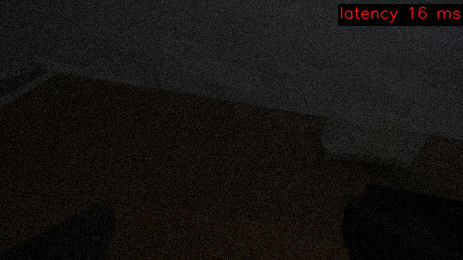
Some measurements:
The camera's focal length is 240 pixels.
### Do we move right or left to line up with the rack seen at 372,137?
Right

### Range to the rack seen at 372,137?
0.442 m

